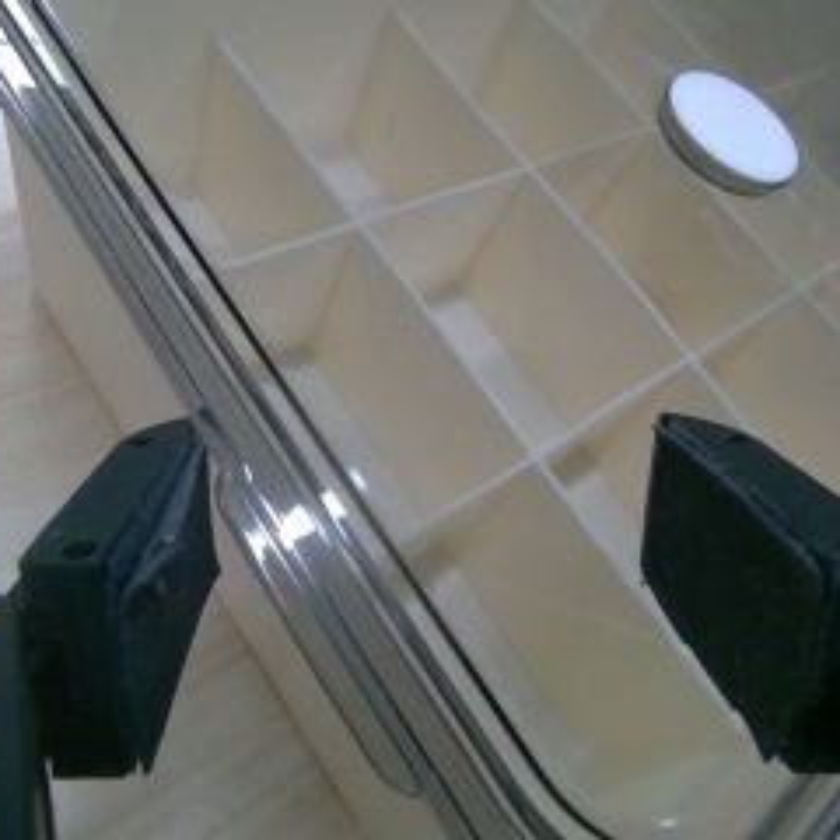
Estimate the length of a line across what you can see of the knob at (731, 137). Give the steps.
Real size: about 3.5 cm
Endpoints: (665, 87), (788, 180)
Size in pixels = sqrt((788 - 665)^2 + (180 - 87)^2) = 154 px
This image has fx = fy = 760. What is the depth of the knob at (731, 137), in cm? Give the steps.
Distance = focal length * real size / size in pixels = 760 * 3.5 / 154 = 17.3 cm
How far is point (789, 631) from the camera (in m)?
0.071
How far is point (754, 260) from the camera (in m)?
0.215
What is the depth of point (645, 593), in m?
0.144
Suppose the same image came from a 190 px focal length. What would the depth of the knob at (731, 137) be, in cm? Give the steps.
Distance = focal length * real size / size in pixels = 190 * 3.5 / 154 = 4.3 cm
